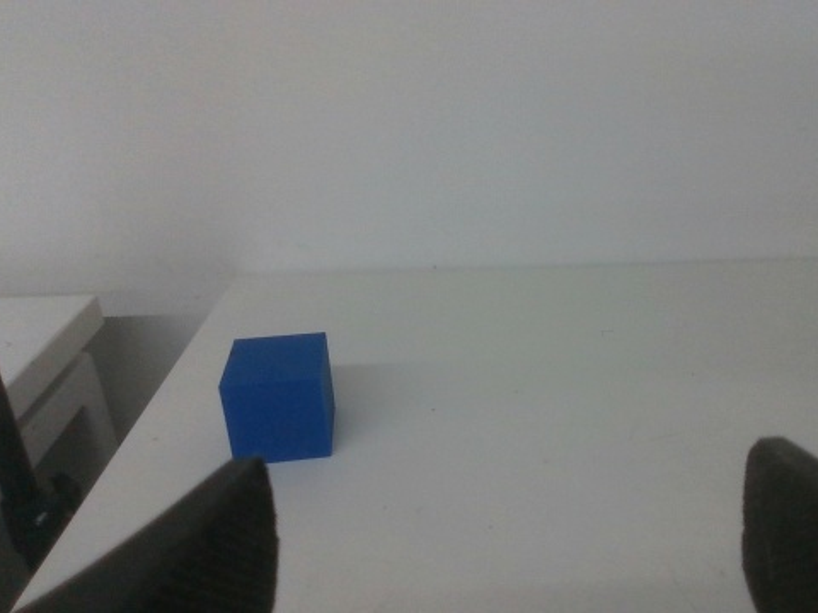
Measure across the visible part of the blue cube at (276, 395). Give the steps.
True size ≈ 6.7 cm
Edges: (271, 338), (282, 460)
Size in the image = sqrt((282 - 271)^2 + (460 - 338)^2) = 122 px
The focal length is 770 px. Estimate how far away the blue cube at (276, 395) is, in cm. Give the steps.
Distance from the camera = focal length * true size / size in the image = 770 * 6.7 / 122 = 42.3 cm
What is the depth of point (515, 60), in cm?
58.1
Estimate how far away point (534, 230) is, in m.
0.642
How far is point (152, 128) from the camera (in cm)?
60.4
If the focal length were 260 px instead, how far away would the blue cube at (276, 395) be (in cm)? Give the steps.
Distance from the camera = focal length * true size / size in the image = 260 * 6.7 / 122 = 14.3 cm
